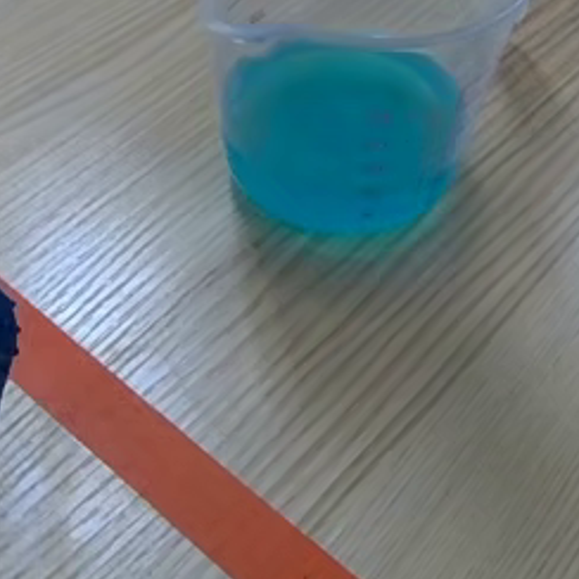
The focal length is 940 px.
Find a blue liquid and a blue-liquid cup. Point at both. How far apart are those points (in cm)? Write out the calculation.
Blue liquid: at (338, 131), depth ≈ 25.4 cm
Blue-liquid cup: at (364, 3), depth ≈ 31.4 cm
Difference across the image ≈ 5.3 cm
Depth difference = 31.4 − 25.4 = 6.0 cm
Total distance = √(difference across the image² + depth difference²) = √(5.3² + 6.0²) = 8.0 cm
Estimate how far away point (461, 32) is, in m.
0.228
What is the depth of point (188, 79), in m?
0.333
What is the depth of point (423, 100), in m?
0.248
